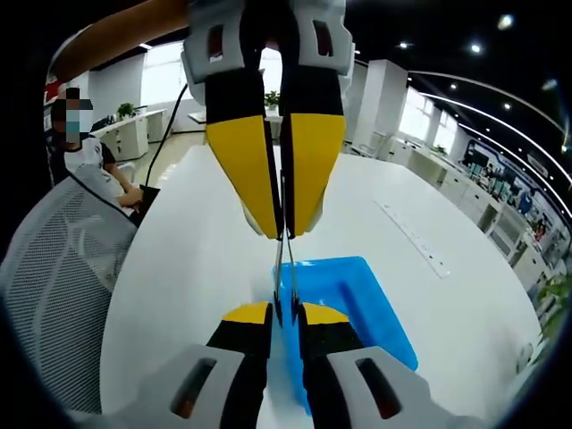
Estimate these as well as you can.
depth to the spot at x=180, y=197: 377 mm
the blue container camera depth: 183 mm
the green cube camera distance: Not in the image
